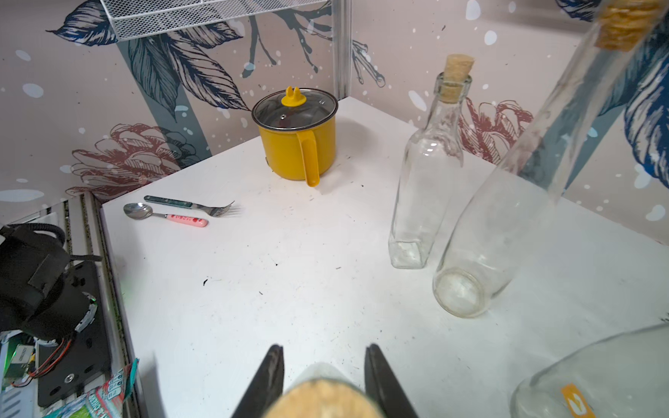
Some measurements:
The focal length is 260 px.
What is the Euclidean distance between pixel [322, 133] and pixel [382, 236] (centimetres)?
~21.1 centimetres
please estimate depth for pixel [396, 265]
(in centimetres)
~40.6 centimetres
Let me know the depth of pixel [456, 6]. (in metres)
~0.533 metres
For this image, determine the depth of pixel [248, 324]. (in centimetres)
~35.1 centimetres
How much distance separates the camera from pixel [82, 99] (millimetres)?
~474 millimetres
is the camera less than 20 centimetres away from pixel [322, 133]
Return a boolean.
False
